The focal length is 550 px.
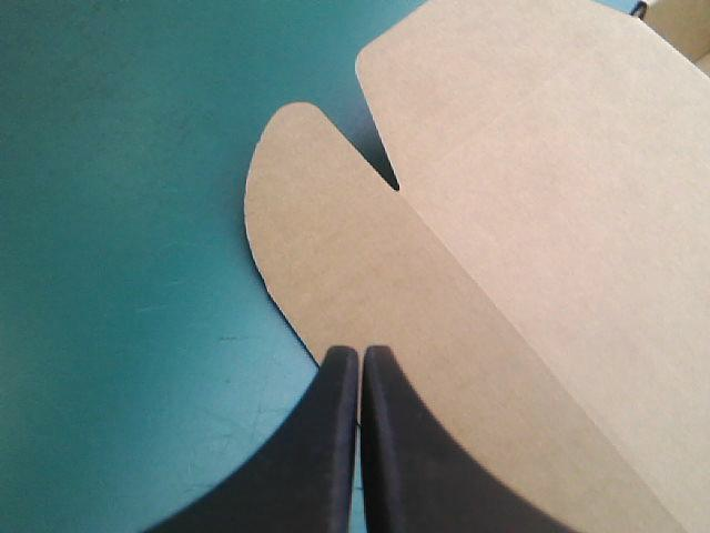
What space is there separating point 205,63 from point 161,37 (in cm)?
4.2

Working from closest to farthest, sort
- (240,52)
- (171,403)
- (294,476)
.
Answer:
(294,476) < (171,403) < (240,52)

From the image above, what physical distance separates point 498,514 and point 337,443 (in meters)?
0.026

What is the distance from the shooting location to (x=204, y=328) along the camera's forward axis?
32.4 cm

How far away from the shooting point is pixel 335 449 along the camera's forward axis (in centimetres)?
7.8

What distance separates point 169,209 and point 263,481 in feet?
1.021

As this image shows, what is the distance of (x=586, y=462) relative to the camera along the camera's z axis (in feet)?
0.995

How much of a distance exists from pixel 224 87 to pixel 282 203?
0.367 feet

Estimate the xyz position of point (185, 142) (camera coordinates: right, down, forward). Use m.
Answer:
(-0.116, -0.068, 0.381)

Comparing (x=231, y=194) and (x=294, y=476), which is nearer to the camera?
(x=294, y=476)

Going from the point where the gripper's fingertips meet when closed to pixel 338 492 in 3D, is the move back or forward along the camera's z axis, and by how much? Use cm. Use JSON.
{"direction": "back", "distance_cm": 5.5}

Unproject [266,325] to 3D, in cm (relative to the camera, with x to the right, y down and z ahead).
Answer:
(-5.2, 5.1, 32.7)

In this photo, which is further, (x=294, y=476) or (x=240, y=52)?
(x=240, y=52)

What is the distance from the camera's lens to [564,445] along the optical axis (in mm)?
306

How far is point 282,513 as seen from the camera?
62mm

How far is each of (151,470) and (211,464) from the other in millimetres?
30

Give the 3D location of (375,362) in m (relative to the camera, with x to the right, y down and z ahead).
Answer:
(0.004, 0.024, 0.109)

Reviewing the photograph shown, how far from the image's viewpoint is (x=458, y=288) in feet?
1.085

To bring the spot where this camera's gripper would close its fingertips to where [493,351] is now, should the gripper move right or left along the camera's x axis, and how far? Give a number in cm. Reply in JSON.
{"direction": "right", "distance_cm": 8.0}

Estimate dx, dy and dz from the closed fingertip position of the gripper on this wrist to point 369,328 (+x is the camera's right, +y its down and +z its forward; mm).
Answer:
(8, 20, 205)

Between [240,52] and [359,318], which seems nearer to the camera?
[359,318]

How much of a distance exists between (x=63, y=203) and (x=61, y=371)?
0.357ft

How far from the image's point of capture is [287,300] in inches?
13.36

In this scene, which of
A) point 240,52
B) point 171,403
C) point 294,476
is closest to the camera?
point 294,476

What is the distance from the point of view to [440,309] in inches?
12.87

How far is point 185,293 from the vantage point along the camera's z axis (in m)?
0.332

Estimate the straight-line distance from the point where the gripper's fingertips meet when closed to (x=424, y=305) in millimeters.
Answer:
210
